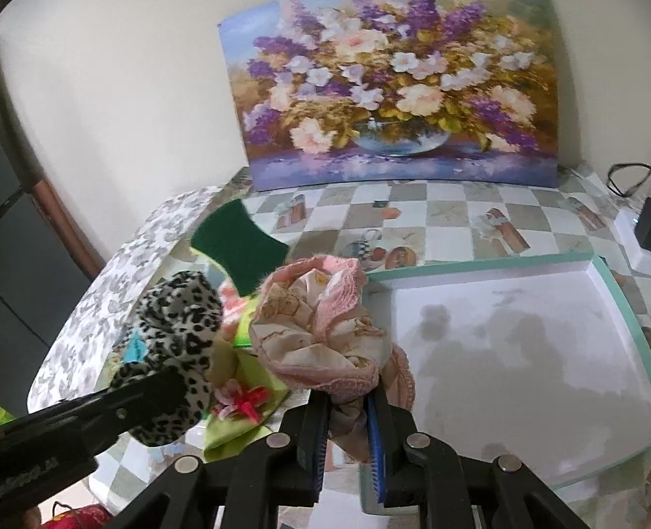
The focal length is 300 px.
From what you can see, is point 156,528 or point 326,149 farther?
point 326,149

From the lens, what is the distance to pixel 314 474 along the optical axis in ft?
0.206

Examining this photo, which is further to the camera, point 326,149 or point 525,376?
point 326,149

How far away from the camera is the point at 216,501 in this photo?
56 millimetres

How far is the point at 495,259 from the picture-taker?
280 millimetres

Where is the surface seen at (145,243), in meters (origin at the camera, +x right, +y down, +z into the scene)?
(-0.426, -0.062, 0.618)

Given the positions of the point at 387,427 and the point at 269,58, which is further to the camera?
the point at 269,58

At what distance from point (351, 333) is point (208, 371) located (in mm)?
75

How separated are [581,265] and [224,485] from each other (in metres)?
0.392

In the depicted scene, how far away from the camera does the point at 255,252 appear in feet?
0.998

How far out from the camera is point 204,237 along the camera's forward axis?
11.60 inches

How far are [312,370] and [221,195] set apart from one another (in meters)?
0.579

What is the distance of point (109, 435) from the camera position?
2.98 inches

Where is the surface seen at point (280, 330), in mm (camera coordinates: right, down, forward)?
(-17, 24, 108)

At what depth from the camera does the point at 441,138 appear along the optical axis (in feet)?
1.449

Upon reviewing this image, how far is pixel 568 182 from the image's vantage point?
40.2 cm

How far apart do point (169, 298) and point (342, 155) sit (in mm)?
442

